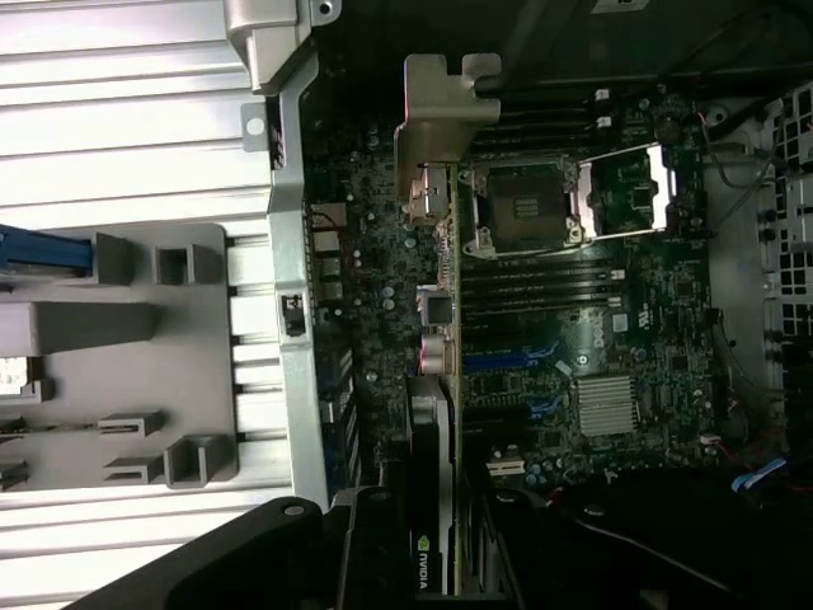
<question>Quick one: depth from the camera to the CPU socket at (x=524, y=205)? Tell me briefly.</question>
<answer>Approximately 385 millimeters.</answer>
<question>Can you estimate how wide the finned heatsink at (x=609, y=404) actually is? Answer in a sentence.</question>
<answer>I'd estimate 43 millimeters.</answer>
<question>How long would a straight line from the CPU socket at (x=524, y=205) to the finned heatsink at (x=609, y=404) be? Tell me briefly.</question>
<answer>Close to 168 millimeters.</answer>
